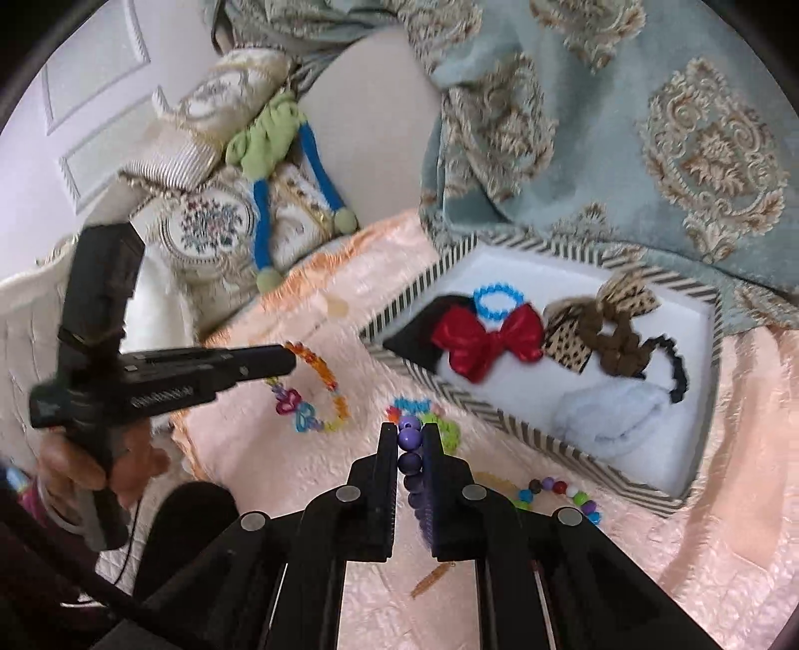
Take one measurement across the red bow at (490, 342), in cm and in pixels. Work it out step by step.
True size ≈ 10.3 cm
Edges: (435, 345), (543, 341)
Size in the image = sqrt((543 - 435)^2 + (345 - 341)^2) = 108 px
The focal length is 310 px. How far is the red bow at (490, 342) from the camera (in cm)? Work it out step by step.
Distance from the camera = focal length * true size / size in the image = 310 * 10.3 / 108 = 29.6 cm
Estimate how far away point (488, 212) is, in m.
0.444
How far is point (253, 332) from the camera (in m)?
0.529
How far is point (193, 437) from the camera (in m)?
0.364
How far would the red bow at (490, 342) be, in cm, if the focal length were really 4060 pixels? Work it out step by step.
Distance from the camera = focal length * true size / size in the image = 4060 * 10.3 / 108 = 387.2 cm
